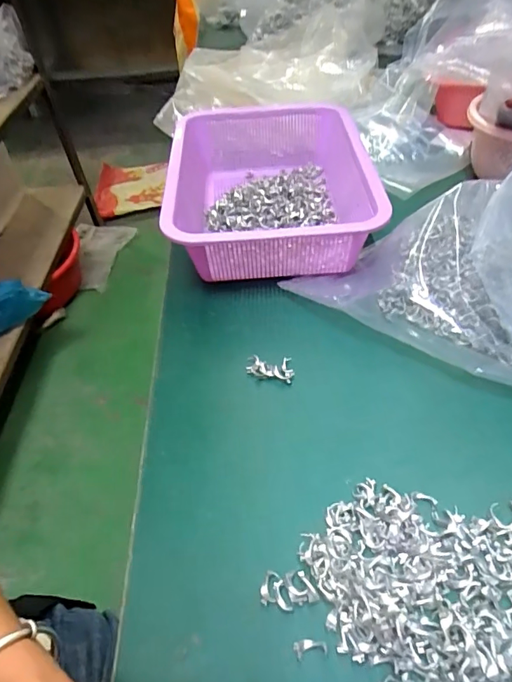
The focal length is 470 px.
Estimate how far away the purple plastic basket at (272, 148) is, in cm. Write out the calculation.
Endpoints: (160, 210), (392, 210)
Physical span: about 27.9 cm
Span in pixels = 392 - 160 = 232 px
Depth = focal length * physical span / span in pixels = 470 * 27.9 / 232 = 56.5 cm
